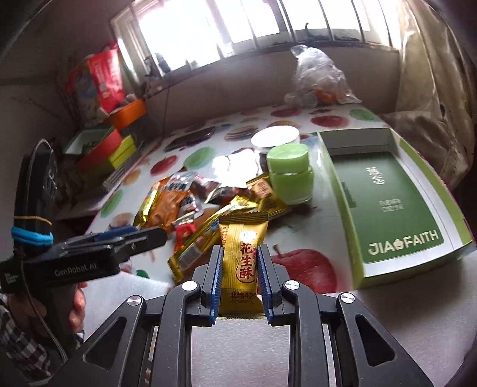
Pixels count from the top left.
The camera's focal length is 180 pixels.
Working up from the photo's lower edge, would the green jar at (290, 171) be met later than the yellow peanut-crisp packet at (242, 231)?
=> Yes
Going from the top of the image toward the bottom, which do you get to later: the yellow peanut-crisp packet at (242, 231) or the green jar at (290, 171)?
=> The yellow peanut-crisp packet
